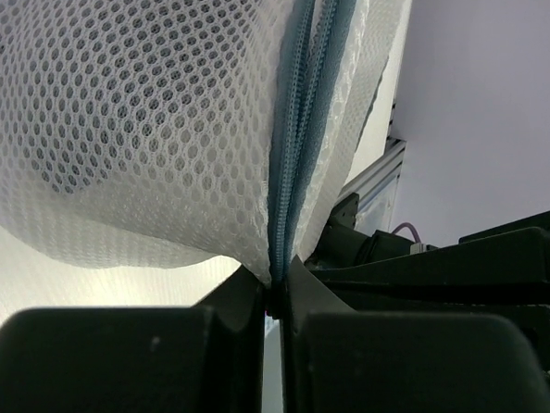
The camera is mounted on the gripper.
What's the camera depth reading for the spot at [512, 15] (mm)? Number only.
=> 499
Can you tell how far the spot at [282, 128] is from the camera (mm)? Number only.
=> 98
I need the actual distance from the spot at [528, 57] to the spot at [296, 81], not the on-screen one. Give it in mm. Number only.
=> 573
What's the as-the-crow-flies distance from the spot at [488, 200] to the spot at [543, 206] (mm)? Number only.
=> 81
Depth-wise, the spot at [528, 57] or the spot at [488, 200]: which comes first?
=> spot at [528, 57]
